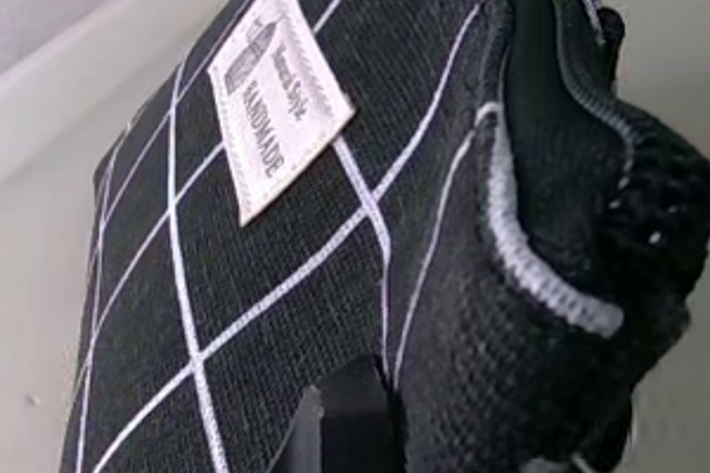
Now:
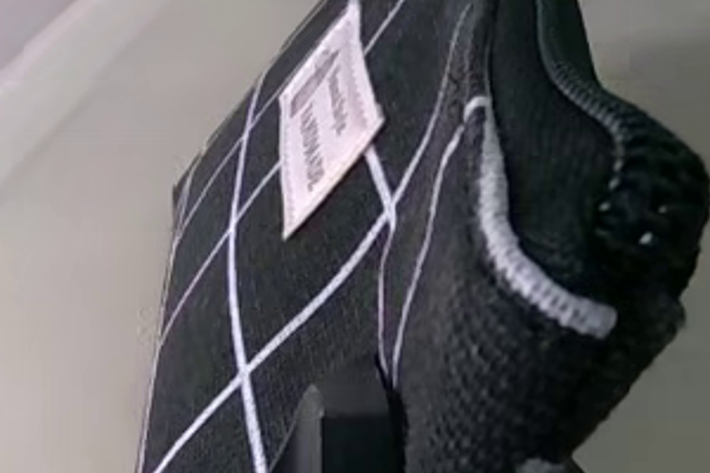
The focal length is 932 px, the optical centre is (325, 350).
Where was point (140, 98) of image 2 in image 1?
hidden
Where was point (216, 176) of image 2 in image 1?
moved
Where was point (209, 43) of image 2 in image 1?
hidden
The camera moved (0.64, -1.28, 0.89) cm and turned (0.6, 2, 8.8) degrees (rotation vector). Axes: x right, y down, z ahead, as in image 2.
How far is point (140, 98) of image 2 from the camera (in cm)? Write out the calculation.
Same point in image 1: hidden, so can't triangulate
Depth by eye ≈ 30.5 cm
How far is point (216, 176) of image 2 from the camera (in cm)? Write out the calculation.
Same point in image 1: it moved, so can't triangulate
Depth by eye ≈ 19.3 cm
